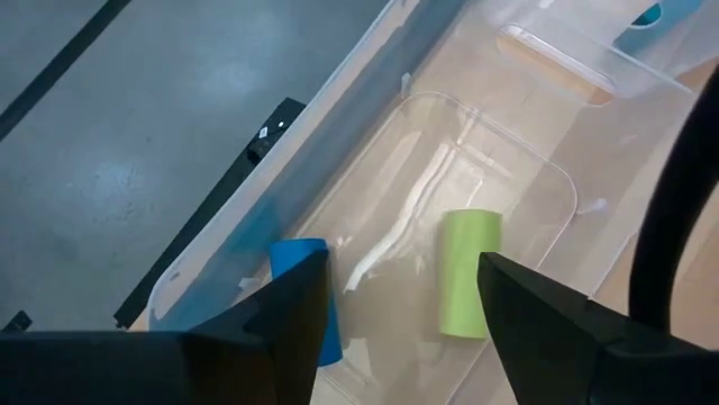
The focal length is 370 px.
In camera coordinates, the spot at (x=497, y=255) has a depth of 10cm.
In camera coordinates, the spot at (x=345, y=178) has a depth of 22cm.
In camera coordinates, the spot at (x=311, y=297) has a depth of 8cm.
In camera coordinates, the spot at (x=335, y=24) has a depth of 126cm.
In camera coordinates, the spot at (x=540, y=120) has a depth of 22cm.
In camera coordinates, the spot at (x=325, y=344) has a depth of 17cm.
